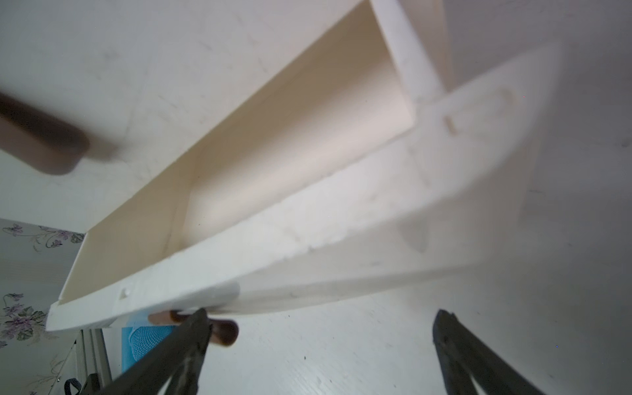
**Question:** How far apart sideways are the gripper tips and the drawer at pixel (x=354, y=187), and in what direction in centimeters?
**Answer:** right 0.7

